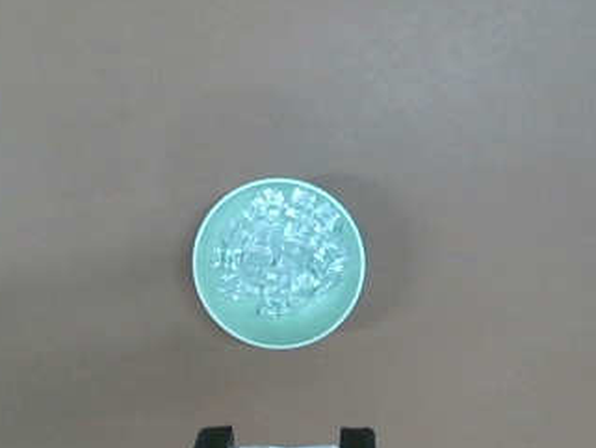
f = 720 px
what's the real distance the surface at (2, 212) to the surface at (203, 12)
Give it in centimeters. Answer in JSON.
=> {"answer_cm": 24.1}
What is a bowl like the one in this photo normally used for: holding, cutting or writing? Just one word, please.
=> Holding
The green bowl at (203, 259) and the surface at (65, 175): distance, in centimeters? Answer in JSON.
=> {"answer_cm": 14.4}
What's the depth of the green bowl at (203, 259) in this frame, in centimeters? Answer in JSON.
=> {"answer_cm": 57.7}
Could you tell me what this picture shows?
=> A round pale green bowl filled with clear, ice-like pieces sits on a plain brownish surface, with two dark gripper tips at the bottom edge.
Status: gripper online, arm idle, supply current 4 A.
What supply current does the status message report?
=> 4 A
